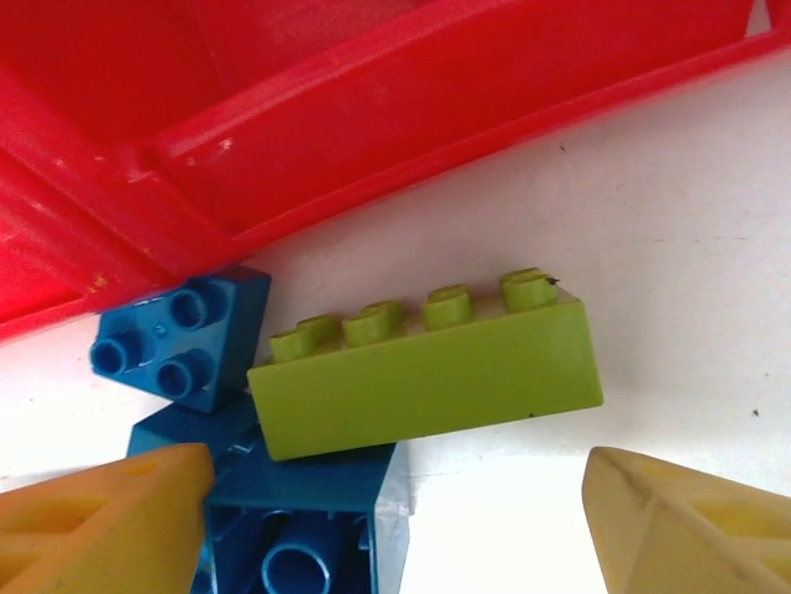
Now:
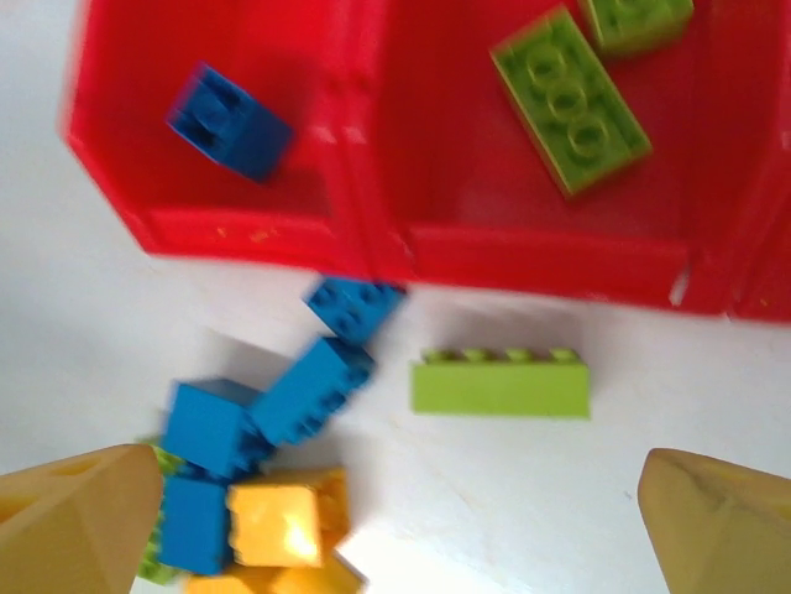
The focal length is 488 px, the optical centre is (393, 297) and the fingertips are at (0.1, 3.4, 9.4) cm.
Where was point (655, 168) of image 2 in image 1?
out of view
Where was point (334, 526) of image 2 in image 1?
out of view
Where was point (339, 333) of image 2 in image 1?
[172, 396]
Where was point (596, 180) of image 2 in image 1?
out of view
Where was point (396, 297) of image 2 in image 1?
[248, 289]
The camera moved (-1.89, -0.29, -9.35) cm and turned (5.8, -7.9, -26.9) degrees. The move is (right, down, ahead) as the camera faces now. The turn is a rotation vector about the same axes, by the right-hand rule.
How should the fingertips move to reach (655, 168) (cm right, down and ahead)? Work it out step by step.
Match in image 1: out of view, so can't triangulate
Estimated depth ≈ 18.8 cm
Right of the camera = (x - centre x) × depth / focal length = (655 - 393) × 18.8 / 488 = 10.1 cm
Down from the camera = (y - centre y) × depth / focal length = (168 - 297) × 18.8 / 488 = -5.0 cm
Offset = (right, down, depth) - fingertips = (10.1, -5.0, 18.8) - (0.1, 3.4, 9.4) = (10.0, -8.4, 9.4) cm
Is that point where the fingertips would close? no
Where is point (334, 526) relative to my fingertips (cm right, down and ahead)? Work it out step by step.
Match in image 1: out of view, so can't triangulate
Estimated depth ≈ 20.5 cm
Right of the camera = (x - centre x) × depth / focal length = (334 - 393) × 20.5 / 488 = -2.5 cm
Down from the camera = (y - centre y) × depth / focal length = (526 - 297) × 20.5 / 488 = 9.6 cm
Offset = (right, down, depth) - fingertips = (-2.5, 9.6, 20.5) - (0.1, 3.4, 9.4) = (-2.6, 6.2, 11.1) cm
Is that point where the fingertips would close? no
